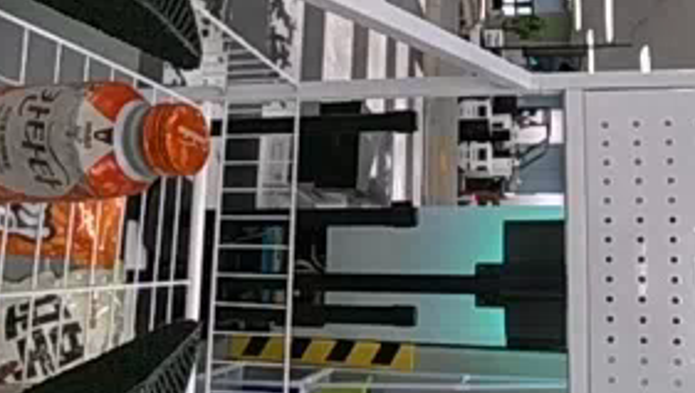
1. How far is the bottle at x=72, y=144 to pixel x=604, y=109?
Estimated: 1.3ft.
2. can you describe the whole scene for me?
the view is turned sideways and shows a bottle with an orange cap by a white wire basket, with some packets nearby and dark gripper fingers at the edge. behind it there's a white panel with rows of holes, some black equipment and a strip of striped tape. the background looks like a cluttered indoor workspace.
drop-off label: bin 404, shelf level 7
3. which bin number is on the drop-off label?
bin 404
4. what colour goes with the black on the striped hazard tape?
yellow
5. What's the distance from my viewpoint to pixel x=340, y=245?
Around 7.3ft.
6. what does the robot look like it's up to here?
it seems to be picking up or placing a bottle in a white wire basket.
